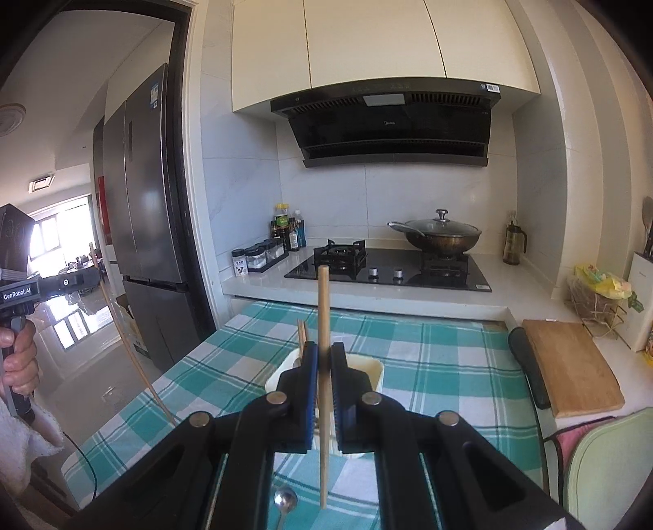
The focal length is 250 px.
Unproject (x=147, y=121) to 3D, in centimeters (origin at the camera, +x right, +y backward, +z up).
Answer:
(-79.1, -74.8, 72.7)

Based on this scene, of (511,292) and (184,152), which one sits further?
(184,152)

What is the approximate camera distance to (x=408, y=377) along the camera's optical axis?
496mm

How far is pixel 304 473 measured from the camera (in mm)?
312

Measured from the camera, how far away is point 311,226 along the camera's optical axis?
1364 millimetres

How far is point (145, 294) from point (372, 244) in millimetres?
1319

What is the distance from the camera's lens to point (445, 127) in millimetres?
797

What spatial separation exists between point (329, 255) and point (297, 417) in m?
0.966

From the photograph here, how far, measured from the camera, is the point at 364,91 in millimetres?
694

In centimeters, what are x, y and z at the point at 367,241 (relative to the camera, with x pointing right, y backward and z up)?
(23.8, -128.3, 21.4)

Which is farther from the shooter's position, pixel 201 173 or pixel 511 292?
pixel 201 173

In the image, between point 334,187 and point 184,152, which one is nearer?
point 184,152

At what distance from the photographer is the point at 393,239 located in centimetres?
123.4

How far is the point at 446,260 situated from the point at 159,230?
1.199 metres

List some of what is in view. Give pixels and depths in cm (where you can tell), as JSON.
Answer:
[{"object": "cream plastic utensil holder", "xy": [374, 369], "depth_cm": 37.8}, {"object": "paler wooden chopstick", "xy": [324, 367], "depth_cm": 11.1}, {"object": "cutting board", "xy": [571, 362]}, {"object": "pale wooden chopstick", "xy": [323, 309]}, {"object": "teal checked tablecloth", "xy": [429, 359], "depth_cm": 53.8}, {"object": "spoon", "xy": [285, 500]}]

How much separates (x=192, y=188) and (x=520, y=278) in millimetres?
1280

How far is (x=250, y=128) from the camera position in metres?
1.007

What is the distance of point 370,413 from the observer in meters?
0.070
